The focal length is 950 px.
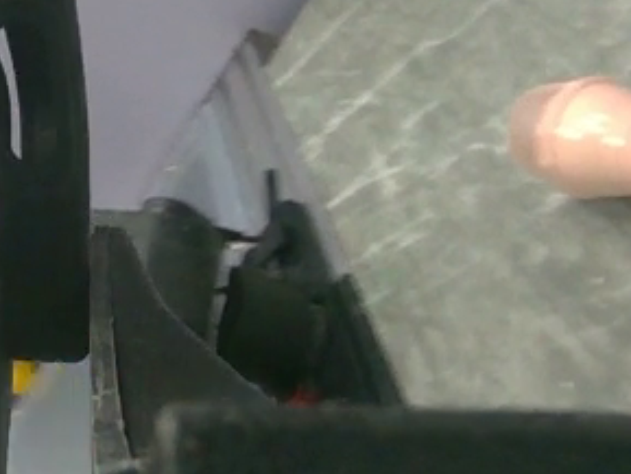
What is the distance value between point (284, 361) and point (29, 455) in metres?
0.486

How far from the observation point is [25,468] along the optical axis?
0.917 meters

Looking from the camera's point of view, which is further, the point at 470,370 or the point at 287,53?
the point at 287,53

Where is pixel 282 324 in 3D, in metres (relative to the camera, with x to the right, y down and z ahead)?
(-0.020, 0.047, 0.539)

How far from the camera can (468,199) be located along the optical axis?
509 mm

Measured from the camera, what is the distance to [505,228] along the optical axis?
483mm

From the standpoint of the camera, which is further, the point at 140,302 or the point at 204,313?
the point at 204,313

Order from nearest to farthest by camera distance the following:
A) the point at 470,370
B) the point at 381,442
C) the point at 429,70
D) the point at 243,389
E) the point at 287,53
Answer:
the point at 381,442 < the point at 243,389 < the point at 470,370 < the point at 429,70 < the point at 287,53

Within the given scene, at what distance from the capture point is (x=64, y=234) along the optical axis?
0.109 meters

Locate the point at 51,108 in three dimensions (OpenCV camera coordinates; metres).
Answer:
(-0.028, -0.014, 0.099)

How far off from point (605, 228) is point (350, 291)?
0.167 metres

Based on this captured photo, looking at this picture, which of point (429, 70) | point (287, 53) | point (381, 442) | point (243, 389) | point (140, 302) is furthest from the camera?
point (287, 53)

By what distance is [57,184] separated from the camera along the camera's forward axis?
4.13 inches

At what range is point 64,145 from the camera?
10.2 cm

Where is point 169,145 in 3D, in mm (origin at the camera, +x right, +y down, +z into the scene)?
(-127, -79, 819)

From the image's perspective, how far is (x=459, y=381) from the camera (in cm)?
48.2

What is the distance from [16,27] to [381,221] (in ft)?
1.559

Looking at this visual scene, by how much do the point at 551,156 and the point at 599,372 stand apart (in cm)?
8.8

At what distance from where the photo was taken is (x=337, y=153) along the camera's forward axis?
2.034 feet

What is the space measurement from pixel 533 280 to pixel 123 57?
41.3 centimetres

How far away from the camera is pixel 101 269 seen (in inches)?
4.64

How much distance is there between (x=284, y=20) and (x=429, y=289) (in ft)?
1.087
